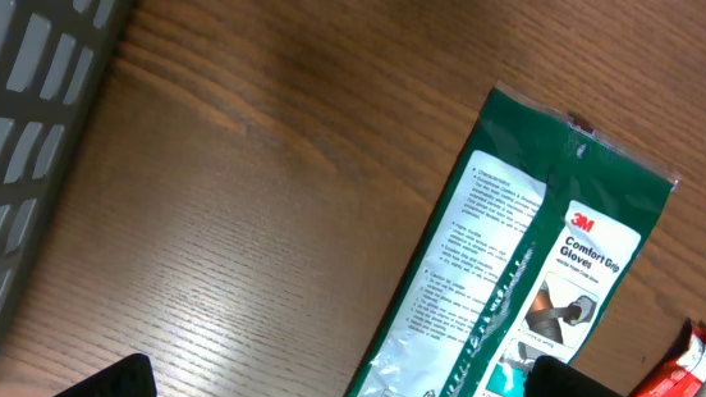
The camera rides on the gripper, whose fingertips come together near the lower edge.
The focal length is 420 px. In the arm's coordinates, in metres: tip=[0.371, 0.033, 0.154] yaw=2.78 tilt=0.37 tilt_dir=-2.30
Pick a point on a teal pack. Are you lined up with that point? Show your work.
Teal pack: pixel (548, 210)
Spot straight below the gripper: (299, 257)
Offset right in the image ≈ 0.152 m
Offset up in the image ≈ 0.030 m
Image right, in the arm's axes = (cos(yaw), sin(yaw)) = (cos(2.78), sin(2.78)) = (-0.935, 0.354)
Image up, in the arm's axes = (-sin(yaw), cos(yaw)) = (-0.354, -0.935)
Move = offset right × image right + offset up × image up = 0.152 × (-0.935, 0.354) + 0.030 × (-0.354, -0.935) = (-0.153, 0.026) m
New position = tip + move = (0.371, 0.033) + (-0.153, 0.026) = (0.218, 0.059) m
Length of the move = √((-0.153)² + 0.026²) = 0.155 m
Lined up (within 0.02 m)? 0.155 ≥ 0.02, so no
